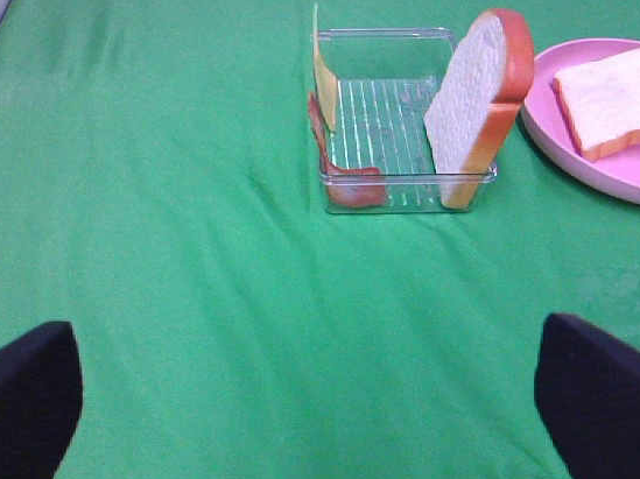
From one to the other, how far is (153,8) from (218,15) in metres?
0.073

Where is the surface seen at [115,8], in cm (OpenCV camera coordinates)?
(-22.4, -25.3, 61.7)

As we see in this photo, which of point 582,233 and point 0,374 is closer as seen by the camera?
point 0,374

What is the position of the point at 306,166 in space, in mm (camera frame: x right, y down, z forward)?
(-12, -63, 488)

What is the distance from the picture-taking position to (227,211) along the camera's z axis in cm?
45.5

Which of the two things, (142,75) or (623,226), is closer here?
(623,226)

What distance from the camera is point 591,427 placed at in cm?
10.5

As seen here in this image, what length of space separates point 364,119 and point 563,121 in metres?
0.180

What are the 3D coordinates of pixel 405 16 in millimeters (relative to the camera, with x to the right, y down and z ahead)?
(94, -246, 628)

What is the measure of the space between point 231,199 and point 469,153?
0.615ft

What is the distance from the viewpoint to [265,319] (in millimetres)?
399

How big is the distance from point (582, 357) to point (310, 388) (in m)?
0.281

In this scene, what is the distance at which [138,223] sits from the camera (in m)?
0.444

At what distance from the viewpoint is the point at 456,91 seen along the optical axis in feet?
1.481

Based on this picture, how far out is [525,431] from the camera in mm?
362

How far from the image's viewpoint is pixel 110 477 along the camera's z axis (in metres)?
0.337

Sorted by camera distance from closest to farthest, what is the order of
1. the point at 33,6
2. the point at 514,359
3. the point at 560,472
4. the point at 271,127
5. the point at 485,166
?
1. the point at 560,472
2. the point at 514,359
3. the point at 485,166
4. the point at 271,127
5. the point at 33,6

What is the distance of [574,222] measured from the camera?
464mm

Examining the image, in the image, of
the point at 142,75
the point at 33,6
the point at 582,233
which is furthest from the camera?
the point at 33,6

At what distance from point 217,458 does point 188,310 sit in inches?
3.99

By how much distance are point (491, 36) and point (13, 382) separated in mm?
387

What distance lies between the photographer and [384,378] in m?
0.378
